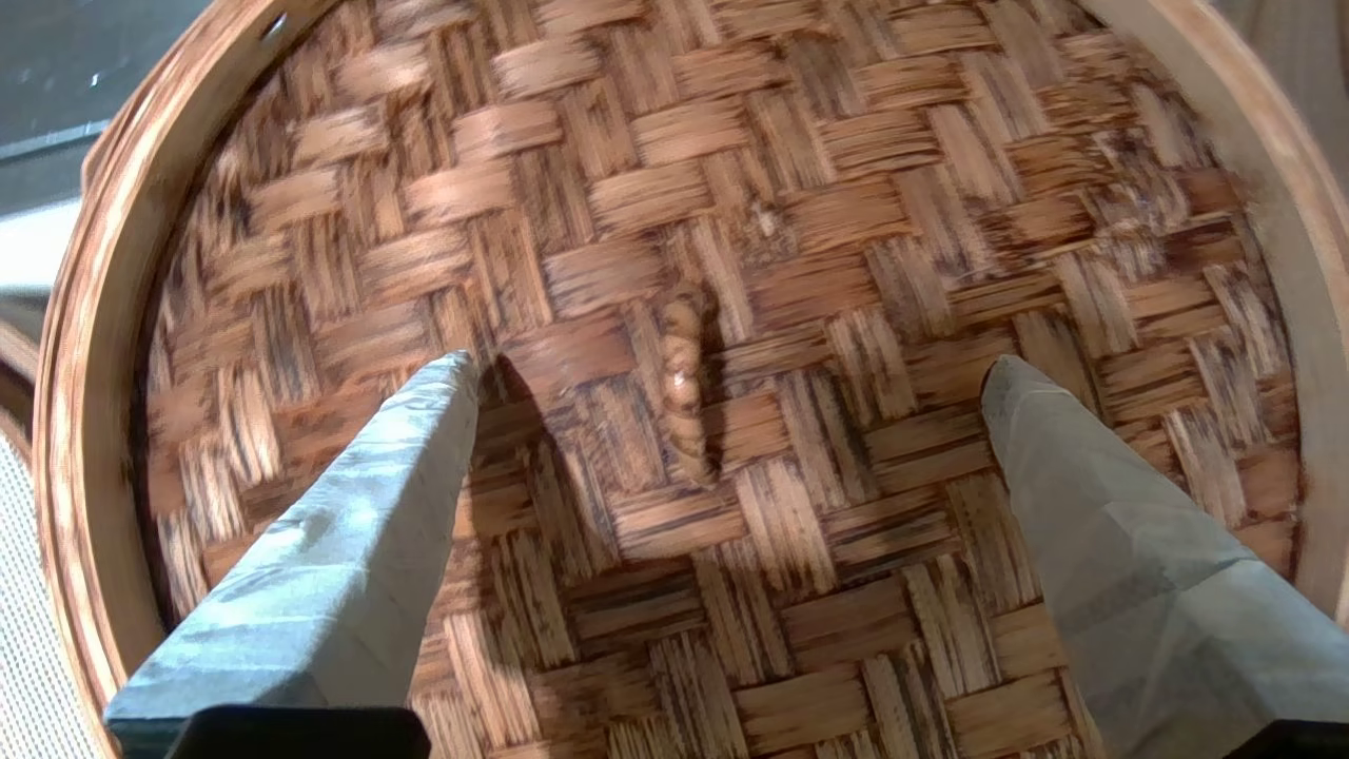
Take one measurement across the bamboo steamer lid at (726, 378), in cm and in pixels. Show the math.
Physical span: about 24.9 cm
Edges: (140, 378), (1294, 378)
Span in the image = 1294 - 140 = 1154 px
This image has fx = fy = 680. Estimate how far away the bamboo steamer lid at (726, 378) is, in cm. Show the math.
Depth = focal length * physical span / span in the image = 680 * 24.9 / 1154 = 14.7 cm
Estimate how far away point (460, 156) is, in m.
0.148
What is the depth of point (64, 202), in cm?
25.7
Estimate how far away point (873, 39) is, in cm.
14.8
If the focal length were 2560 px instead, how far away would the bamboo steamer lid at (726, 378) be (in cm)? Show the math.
Depth = focal length * physical span / span in the image = 2560 * 24.9 / 1154 = 55.2 cm
